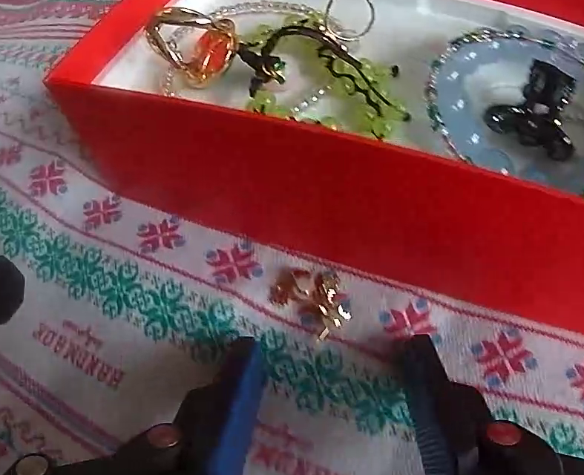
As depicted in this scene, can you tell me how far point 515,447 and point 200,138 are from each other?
0.309 feet

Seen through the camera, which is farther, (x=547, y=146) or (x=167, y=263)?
(x=167, y=263)

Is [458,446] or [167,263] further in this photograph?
[167,263]

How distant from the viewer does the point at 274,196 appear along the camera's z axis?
0.117 meters

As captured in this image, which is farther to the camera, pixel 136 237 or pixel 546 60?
pixel 136 237

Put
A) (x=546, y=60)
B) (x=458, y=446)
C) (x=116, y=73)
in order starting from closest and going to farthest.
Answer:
1. (x=458, y=446)
2. (x=546, y=60)
3. (x=116, y=73)

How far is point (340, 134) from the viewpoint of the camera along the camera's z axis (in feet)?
0.286

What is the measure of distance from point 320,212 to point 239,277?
0.037 m

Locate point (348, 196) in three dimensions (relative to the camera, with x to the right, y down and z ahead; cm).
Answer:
(1.3, -0.9, 10.3)

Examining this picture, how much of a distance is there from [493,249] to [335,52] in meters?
0.071

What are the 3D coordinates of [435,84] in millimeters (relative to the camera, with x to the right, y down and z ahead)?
(36, -39, 107)

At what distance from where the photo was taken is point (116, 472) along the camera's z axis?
6.9 cm

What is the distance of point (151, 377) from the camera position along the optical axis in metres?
0.122

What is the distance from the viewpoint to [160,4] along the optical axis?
147 mm

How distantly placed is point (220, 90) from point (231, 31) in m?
0.019

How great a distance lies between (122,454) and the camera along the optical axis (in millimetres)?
74

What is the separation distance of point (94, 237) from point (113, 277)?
0.020 meters

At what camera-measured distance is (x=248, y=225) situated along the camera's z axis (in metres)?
0.137

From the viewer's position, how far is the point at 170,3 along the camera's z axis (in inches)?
5.91

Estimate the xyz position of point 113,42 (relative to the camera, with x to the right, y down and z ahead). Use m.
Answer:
(-0.061, -0.064, 0.134)

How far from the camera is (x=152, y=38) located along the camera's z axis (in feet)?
0.409

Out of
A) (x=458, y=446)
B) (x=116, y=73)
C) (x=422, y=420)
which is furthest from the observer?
(x=116, y=73)

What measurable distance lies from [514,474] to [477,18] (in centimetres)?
13.3
